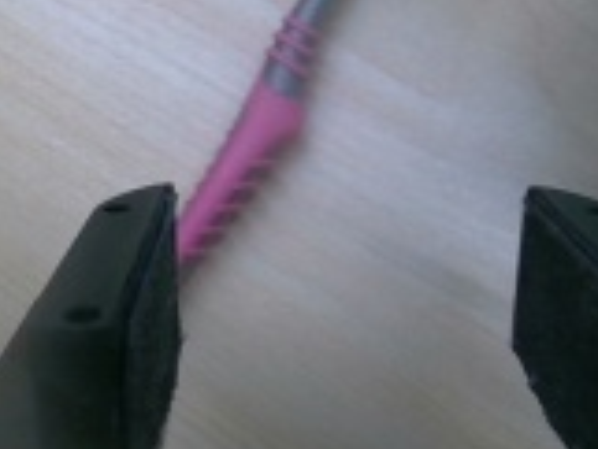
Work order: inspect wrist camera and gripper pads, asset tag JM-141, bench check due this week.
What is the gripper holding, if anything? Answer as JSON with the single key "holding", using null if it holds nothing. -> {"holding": null}
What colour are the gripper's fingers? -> The gripper's fingers are black.
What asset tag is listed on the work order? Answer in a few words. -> Asset tag JM-141
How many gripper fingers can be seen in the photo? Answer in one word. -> Two
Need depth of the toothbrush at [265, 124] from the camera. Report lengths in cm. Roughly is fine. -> 14
